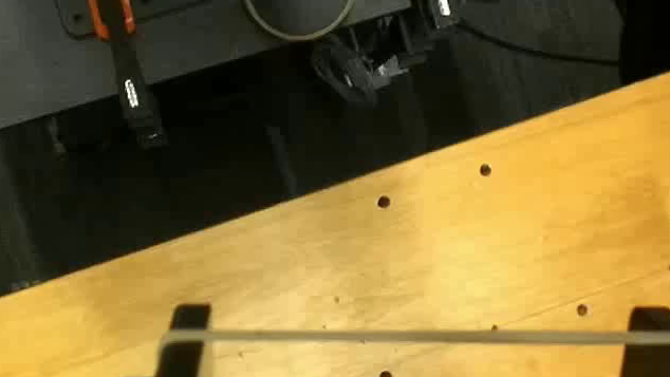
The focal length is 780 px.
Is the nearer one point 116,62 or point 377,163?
point 116,62

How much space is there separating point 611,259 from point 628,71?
919mm

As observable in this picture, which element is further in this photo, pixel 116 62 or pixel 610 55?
pixel 610 55

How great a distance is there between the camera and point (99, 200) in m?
1.32

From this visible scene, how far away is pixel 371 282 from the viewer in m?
0.58

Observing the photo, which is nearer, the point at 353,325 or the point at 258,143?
the point at 353,325

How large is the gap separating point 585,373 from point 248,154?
849mm

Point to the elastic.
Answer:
(419, 336)

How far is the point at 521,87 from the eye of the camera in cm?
142.6

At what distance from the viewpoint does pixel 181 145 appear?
133.4 cm

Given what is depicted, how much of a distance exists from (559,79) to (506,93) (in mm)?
100

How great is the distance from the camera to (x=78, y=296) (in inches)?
21.77

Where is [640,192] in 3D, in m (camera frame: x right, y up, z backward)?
(0.229, -0.004, -0.605)

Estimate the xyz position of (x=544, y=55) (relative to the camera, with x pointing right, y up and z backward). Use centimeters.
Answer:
(37.1, 23.7, -143.3)

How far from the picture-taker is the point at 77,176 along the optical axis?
131.3cm

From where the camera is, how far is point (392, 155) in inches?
54.78

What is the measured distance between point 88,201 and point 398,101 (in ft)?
1.87

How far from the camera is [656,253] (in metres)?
0.61
